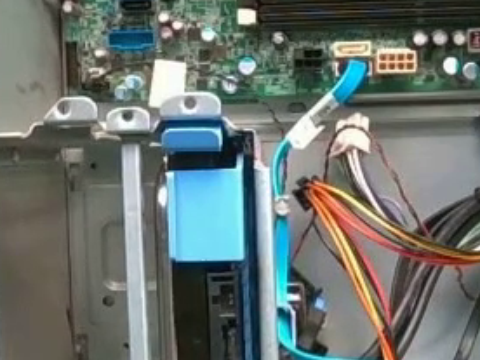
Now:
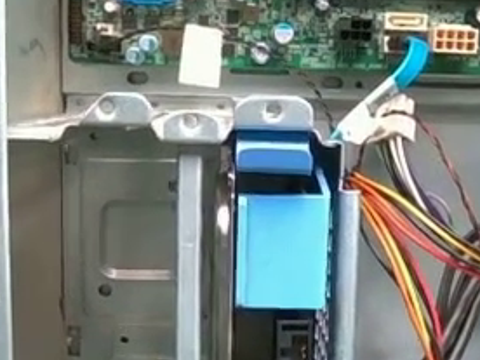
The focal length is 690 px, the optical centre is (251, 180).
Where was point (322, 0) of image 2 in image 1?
[277, 36]
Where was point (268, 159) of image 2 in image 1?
[186, 139]
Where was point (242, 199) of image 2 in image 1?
[170, 173]
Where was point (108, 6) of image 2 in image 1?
[98, 52]
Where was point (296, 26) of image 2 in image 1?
[259, 60]
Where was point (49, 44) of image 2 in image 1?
[50, 87]
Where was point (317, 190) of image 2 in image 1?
[232, 165]
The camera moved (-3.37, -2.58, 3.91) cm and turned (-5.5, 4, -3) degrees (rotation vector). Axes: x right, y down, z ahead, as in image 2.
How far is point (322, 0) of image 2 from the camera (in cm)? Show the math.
Match in image 1: (277, 36)
Lens distortion: small
Without the rotation = (277, 36) rotated by (5.5, -4, 3) degrees = (238, -34)
Shift in x = 238 − 322 = -84 px
Pixels from centre = 238 − 251 = -13 px
Depth = (focal length × move right − pixels from centre × move ahead) ÷ shift = (690 × (-3.37) − (-13) × 3.91) ÷ (-84) = (-2325.3 − (-50.83)) ÷ (-84) = -2274.47 ÷ (-84) = 27.1 cm
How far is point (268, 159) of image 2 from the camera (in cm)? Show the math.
Match in image 1: (186, 139)
Lens distortion: small
Without the rotation = (186, 139) rotated by (5.5, -4, 3) degrees = (140, 67)
Shift in x = 140 − 268 = -128 px
Pixels from centre = 140 − 251 = -111 px
Depth = (focal length × move right − pixels from centre × move ahead) ÷ shift = (690 × (-3.37) − (-111) × 3.91) ÷ (-128) = (-2325.3 − (-434.01)) ÷ (-128) = -1891.29 ÷ (-128) = 14.8 cm
